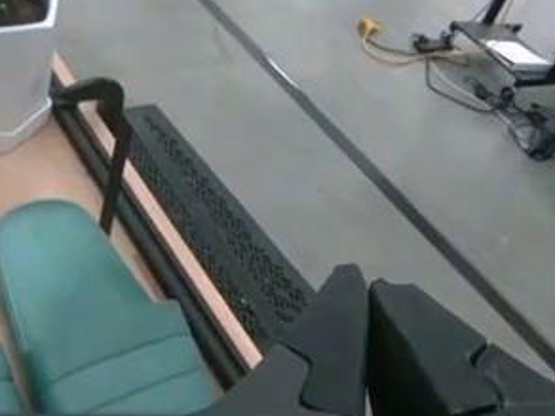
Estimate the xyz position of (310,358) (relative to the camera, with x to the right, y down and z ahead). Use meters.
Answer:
(0.004, 0.017, 0.071)

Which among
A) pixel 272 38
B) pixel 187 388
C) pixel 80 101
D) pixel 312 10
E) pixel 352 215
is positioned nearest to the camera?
pixel 187 388

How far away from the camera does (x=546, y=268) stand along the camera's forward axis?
7.101ft

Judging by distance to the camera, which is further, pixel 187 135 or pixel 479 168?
pixel 479 168

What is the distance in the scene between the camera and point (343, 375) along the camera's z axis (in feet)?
0.220

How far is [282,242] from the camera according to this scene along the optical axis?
186.2 centimetres

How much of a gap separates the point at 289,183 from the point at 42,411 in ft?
5.684

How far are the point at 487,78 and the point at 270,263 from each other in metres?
2.426

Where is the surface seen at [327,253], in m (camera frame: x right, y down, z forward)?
(0.156, 0.137, 1.887)

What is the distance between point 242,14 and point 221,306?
2.516 m

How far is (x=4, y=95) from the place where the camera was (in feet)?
1.835

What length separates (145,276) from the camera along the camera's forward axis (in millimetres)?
538

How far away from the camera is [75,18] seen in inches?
95.55

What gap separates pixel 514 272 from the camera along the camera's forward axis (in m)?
2.090

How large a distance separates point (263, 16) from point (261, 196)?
1.256m

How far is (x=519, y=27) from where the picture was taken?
3314mm

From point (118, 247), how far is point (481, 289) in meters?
1.647

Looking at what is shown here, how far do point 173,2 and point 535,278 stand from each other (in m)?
1.888

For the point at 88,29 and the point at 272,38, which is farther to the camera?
the point at 272,38

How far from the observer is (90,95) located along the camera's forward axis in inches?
25.85

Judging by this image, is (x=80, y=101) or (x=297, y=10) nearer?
(x=80, y=101)

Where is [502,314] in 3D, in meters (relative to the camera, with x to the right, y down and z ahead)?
(0.708, 0.333, 1.924)

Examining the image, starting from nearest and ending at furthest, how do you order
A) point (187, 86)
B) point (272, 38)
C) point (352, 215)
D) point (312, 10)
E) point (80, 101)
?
point (80, 101) < point (352, 215) < point (187, 86) < point (272, 38) < point (312, 10)
